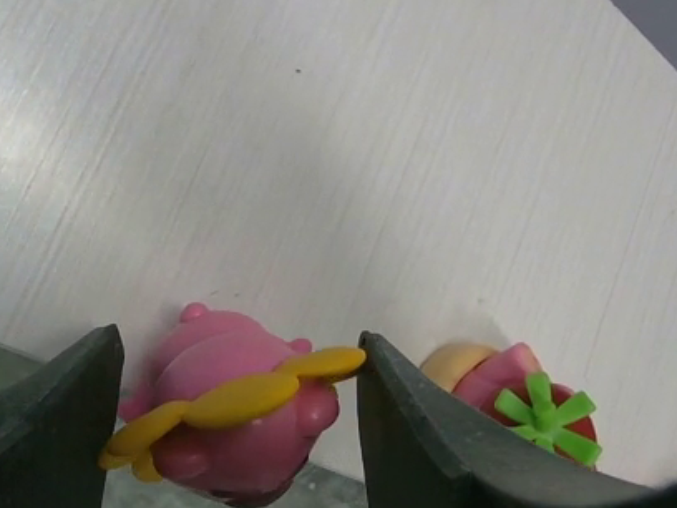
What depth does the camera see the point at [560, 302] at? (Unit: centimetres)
Approximately 25.0 cm.

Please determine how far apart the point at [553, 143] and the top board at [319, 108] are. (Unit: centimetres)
Close to 9.9 cm.

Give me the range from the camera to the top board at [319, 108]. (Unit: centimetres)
Roughly 19.0 cm from the viewpoint.

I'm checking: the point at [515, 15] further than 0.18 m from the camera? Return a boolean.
True

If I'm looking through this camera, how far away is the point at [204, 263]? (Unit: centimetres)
Depth: 17.2 cm.

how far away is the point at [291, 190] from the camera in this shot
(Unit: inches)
It's roughly 7.3 in from the lens.

